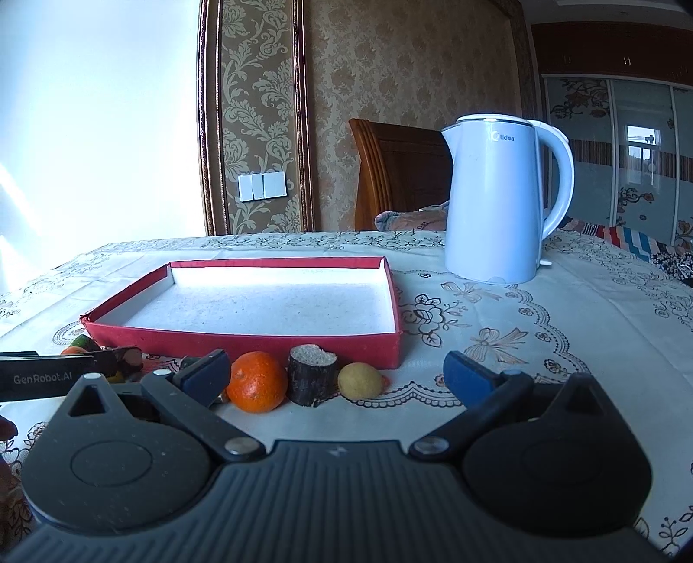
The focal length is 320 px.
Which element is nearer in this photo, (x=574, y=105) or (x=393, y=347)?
(x=393, y=347)

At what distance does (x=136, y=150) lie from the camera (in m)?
0.83

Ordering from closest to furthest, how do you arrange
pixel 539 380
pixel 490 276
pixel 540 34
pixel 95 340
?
pixel 539 380 < pixel 95 340 < pixel 490 276 < pixel 540 34

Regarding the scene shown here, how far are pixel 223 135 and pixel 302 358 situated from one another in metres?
0.96

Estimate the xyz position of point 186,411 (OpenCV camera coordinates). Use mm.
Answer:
(-35, 32, 65)

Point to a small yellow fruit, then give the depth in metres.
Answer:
(360, 381), 0.210 metres

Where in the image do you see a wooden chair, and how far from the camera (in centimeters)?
[399,173], 135.0 centimeters

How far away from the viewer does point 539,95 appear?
242.8cm

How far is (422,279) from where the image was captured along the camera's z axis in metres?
0.42

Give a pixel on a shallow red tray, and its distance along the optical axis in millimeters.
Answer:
[243, 342], 247 millimeters

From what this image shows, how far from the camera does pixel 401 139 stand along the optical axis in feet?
4.53

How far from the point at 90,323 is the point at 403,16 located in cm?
186.1

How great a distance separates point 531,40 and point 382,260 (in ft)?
11.90

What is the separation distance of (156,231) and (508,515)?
44.05 inches

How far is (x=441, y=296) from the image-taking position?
37.6cm

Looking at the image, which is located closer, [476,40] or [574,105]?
[476,40]

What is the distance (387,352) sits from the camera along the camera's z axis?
243 millimetres

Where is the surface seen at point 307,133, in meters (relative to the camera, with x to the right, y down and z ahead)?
(-0.111, -0.524, 1.124)

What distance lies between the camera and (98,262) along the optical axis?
23.71 inches

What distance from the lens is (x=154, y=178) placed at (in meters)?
0.89

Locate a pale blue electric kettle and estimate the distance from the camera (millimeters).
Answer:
(496, 199), 385 millimeters
